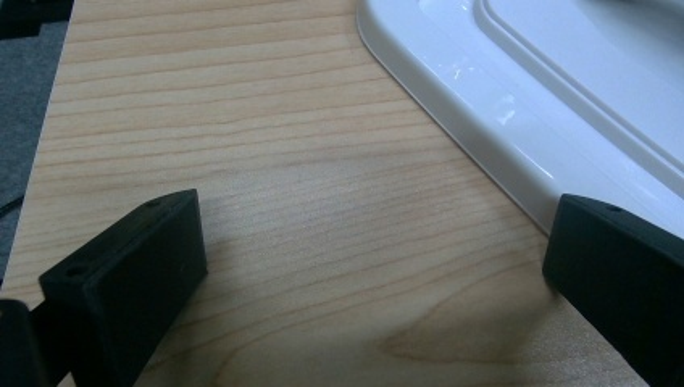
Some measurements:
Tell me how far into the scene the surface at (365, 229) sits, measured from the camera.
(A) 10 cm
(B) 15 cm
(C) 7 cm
A
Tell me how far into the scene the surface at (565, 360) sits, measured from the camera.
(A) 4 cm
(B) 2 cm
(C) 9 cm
C
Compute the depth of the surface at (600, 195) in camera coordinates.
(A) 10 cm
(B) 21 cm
A
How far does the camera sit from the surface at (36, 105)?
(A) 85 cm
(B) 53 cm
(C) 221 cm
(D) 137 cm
A
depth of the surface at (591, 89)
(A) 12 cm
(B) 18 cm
A
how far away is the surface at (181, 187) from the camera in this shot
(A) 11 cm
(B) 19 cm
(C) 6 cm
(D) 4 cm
A
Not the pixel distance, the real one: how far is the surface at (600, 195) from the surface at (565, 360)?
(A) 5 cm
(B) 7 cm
A
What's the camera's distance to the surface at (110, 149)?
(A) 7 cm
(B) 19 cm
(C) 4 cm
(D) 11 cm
D
